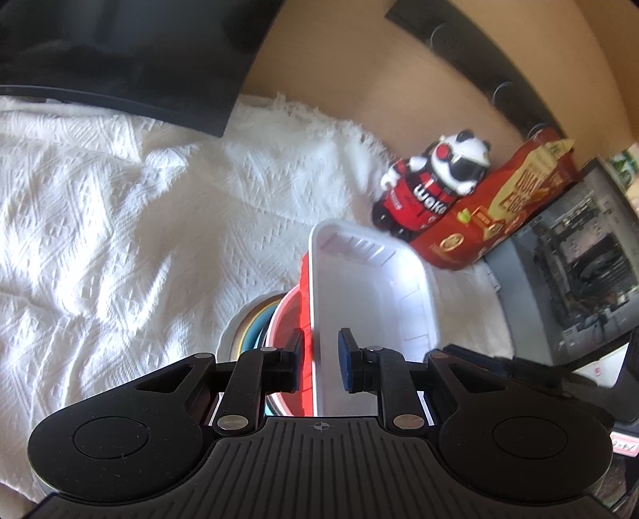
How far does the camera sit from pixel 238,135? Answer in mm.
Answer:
381 millimeters
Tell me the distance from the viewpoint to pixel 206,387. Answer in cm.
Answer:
7.9 centimeters
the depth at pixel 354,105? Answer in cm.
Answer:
44.2 centimeters
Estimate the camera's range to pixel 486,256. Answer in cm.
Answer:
65.1 centimeters
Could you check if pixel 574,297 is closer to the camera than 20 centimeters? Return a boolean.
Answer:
false
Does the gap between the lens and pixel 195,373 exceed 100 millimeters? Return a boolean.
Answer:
false
